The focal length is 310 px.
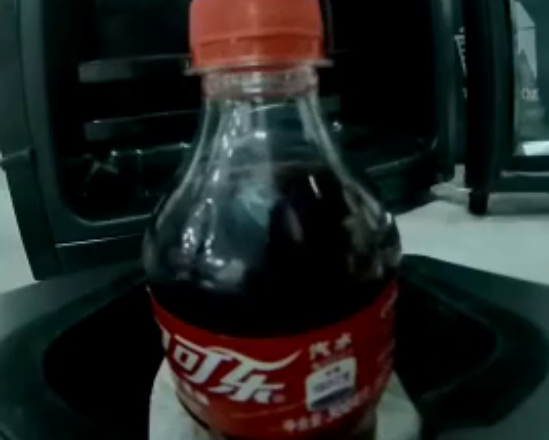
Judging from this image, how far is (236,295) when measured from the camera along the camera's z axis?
9.4 centimetres

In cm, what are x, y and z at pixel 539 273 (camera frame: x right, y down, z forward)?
(18.6, 5.3, 19.3)

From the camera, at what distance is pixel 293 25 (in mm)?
82

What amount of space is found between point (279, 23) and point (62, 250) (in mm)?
191

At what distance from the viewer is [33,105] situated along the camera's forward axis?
142 millimetres

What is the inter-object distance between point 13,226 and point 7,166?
22.9cm

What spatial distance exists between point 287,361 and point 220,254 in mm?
40

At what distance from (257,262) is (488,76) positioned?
0.25m

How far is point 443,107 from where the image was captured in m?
0.27

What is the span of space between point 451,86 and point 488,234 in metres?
0.15

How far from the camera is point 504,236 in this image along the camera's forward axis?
24.2cm

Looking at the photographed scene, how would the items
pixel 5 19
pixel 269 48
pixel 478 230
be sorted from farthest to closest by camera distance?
pixel 478 230 → pixel 5 19 → pixel 269 48

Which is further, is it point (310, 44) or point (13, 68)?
point (13, 68)

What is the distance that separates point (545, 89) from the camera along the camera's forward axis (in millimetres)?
294

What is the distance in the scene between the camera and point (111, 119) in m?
0.21

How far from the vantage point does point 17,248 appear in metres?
0.27

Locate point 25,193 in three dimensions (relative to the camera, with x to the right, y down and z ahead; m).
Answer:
(-0.148, -0.005, 0.160)

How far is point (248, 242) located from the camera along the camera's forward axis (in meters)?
0.09

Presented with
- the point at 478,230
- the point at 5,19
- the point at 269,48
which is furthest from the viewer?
the point at 478,230

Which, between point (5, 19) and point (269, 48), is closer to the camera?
point (269, 48)

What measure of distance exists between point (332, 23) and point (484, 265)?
1.061 ft

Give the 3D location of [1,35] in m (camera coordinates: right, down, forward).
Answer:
(-0.159, -0.089, 0.118)

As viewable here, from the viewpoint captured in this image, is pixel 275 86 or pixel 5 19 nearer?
pixel 275 86
